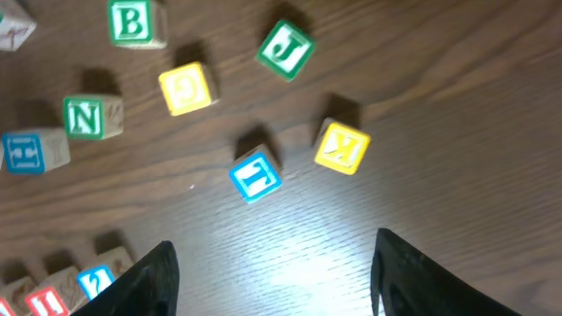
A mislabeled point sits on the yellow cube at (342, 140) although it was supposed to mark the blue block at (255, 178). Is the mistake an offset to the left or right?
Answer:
right
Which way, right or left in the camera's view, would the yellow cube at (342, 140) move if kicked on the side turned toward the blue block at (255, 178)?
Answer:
right
